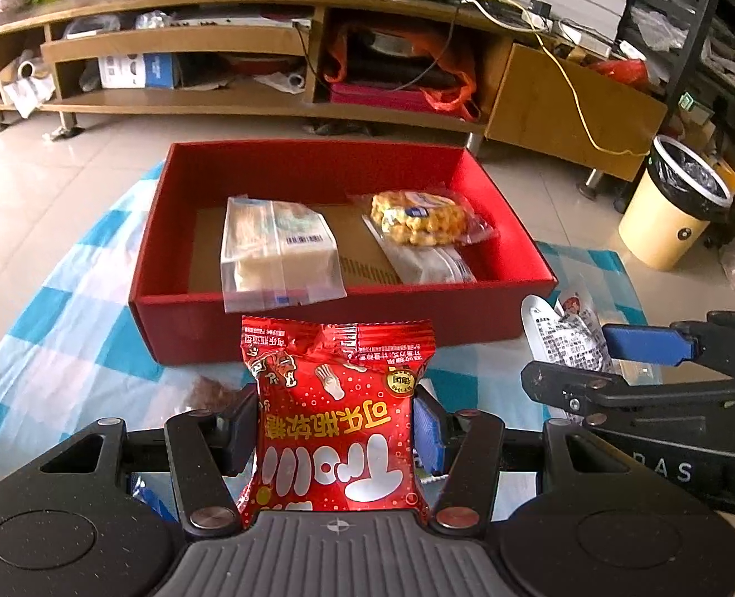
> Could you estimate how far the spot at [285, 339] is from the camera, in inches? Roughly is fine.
6
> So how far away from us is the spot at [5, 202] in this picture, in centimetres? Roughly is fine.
71
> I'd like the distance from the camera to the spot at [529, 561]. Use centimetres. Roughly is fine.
5
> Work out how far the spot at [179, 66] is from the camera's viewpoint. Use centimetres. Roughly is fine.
82
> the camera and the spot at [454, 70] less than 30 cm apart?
No.
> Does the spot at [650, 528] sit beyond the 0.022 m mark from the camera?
Yes.
